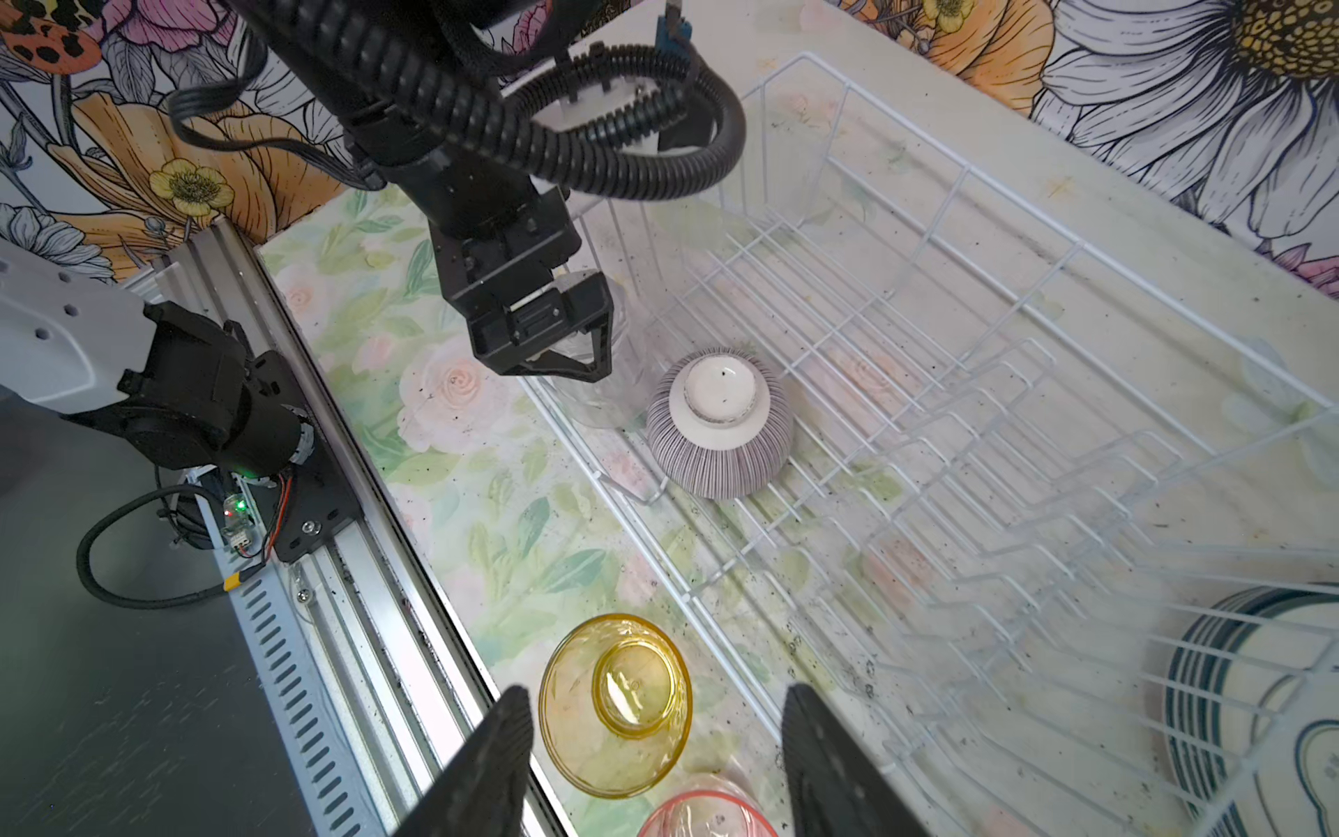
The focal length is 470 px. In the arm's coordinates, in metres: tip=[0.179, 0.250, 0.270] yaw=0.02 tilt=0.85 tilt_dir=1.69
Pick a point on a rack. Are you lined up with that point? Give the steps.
Rack: pixel (1062, 457)
Spot straight below the gripper: (688, 664)
Offset right in the picture ~ 0.291 m
Offset up in the picture ~ 0.134 m
Picture right, in the arm's axes = (cos(yaw), sin(yaw)) = (cos(0.02), sin(0.02)) = (1.000, 0.020)
Picture up, in the arm's axes = (-sin(yaw), cos(yaw)) = (-0.020, 1.000)
Move = offset right * picture right + offset up * picture up = 0.291 * (1.000, 0.020) + 0.134 * (-0.020, 1.000) = (0.288, 0.140) m
Goal = tip + move = (0.179, 0.250) + (0.288, 0.140) = (0.467, 0.390) m
Distance to move = sqrt(0.288**2 + 0.140**2) = 0.320 m
Lined up (within 0.02 m)? 0.320 >= 0.02, so no
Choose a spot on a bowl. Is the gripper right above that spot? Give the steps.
Bowl: pixel (718, 416)
Spot straight below the gripper: (688, 664)
Offset right in the picture ~ 0.026 m
Offset up in the picture ~ 0.140 m
Picture right, in the arm's axes = (cos(yaw), sin(yaw)) = (cos(0.02), sin(0.02)) = (1.000, 0.020)
Picture up, in the arm's axes = (-sin(yaw), cos(yaw)) = (-0.020, 1.000)
Move = offset right * picture right + offset up * picture up = 0.026 * (1.000, 0.020) + 0.140 * (-0.020, 1.000) = (0.023, 0.141) m
Goal = tip + move = (0.179, 0.250) + (0.023, 0.141) = (0.202, 0.391) m
Distance to move = sqrt(0.023**2 + 0.141**2) = 0.143 m
Lined up (within 0.02 m)? 0.143 >= 0.02, so no
